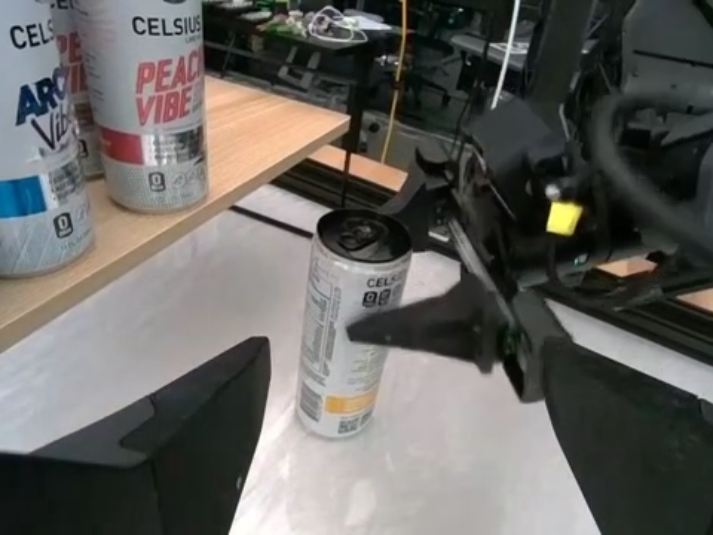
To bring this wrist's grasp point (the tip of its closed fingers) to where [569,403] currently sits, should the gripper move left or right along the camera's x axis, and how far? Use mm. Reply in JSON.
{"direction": "right", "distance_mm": 30}

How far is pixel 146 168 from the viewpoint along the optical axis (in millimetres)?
253

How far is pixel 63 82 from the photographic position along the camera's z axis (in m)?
0.194

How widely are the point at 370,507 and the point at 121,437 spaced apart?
11.11 inches

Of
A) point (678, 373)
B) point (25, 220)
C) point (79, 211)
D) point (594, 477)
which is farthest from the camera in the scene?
point (678, 373)

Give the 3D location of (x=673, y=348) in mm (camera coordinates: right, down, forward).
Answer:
(317, 81, 474)

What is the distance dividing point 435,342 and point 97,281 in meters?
0.171

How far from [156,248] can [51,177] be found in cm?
7.1

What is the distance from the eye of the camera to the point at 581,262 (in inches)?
9.76

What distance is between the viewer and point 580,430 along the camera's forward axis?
8.8 centimetres

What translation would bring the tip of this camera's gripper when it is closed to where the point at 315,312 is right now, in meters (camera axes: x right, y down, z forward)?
(-0.034, 0.006, 0.169)

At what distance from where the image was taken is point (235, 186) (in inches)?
12.30

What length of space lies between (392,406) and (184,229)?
0.208 metres

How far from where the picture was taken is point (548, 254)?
0.804 ft

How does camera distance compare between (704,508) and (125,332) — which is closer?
(704,508)

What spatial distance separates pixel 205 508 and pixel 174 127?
216 millimetres

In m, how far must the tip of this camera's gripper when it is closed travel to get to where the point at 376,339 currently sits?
0.153

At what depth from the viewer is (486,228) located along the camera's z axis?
0.862 ft

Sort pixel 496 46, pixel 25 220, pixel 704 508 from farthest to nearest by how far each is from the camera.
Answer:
pixel 496 46, pixel 25 220, pixel 704 508

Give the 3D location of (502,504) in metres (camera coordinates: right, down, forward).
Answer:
(0.099, 0.161, 0.322)

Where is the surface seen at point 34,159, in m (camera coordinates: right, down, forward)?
(-0.128, -0.043, 0.190)

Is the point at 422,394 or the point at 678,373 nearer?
the point at 422,394

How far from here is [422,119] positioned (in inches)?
122.83

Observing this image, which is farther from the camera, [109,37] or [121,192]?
[121,192]

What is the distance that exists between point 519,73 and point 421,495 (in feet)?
2.457

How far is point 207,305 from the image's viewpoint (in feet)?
1.448

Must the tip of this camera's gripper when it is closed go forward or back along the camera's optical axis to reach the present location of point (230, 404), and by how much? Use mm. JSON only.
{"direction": "back", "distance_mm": 26}
